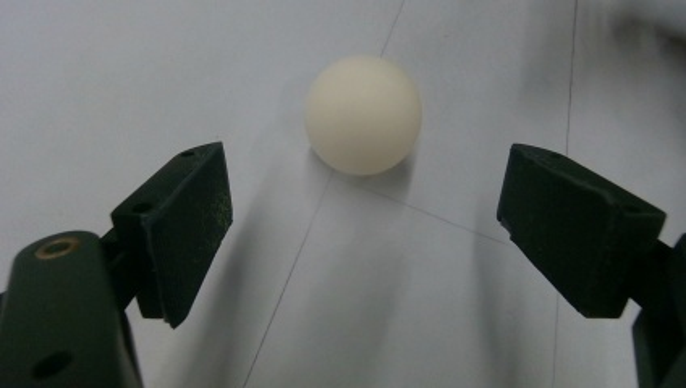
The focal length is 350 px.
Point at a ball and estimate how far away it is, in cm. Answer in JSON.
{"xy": [363, 105], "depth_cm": 10.3}
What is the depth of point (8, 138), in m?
0.119
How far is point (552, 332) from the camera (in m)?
0.119
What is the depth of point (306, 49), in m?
0.158
